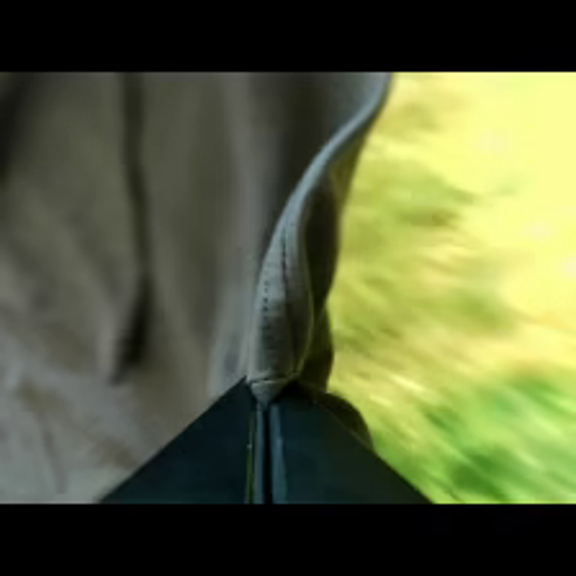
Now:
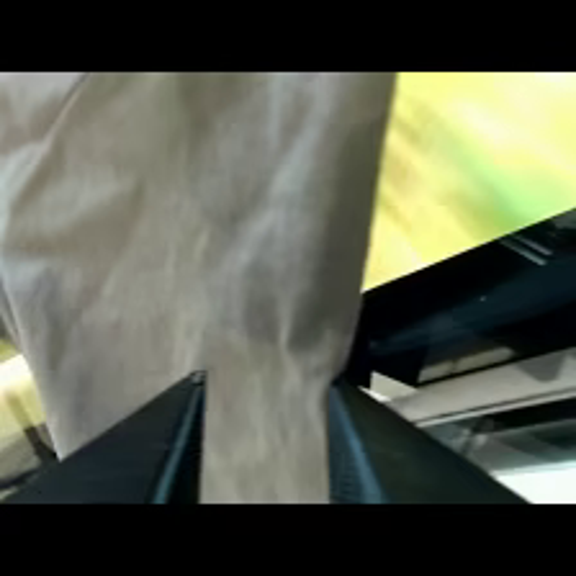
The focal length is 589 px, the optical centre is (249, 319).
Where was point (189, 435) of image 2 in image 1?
on the gripper
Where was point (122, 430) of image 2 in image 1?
on the gripper
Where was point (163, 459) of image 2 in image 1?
on the gripper
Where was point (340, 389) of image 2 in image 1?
on the gripper
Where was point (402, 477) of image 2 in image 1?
on the gripper
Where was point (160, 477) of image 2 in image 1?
on the gripper
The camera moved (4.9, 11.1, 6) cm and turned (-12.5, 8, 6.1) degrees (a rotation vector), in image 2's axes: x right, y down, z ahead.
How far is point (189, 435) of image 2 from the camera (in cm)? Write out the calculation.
Same point in image 1: it moves with the camera, so can't triangulate
Depth ≈ 13.9 cm
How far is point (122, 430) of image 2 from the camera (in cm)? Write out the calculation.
Same point in image 1: it moves with the camera, so can't triangulate
Depth ≈ 12.4 cm
